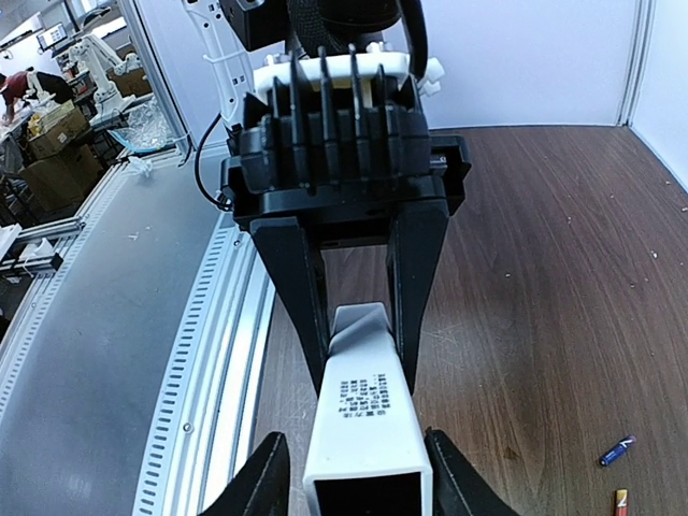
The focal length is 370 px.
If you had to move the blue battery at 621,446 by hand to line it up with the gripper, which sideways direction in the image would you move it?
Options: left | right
left
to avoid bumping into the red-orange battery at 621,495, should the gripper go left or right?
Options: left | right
left
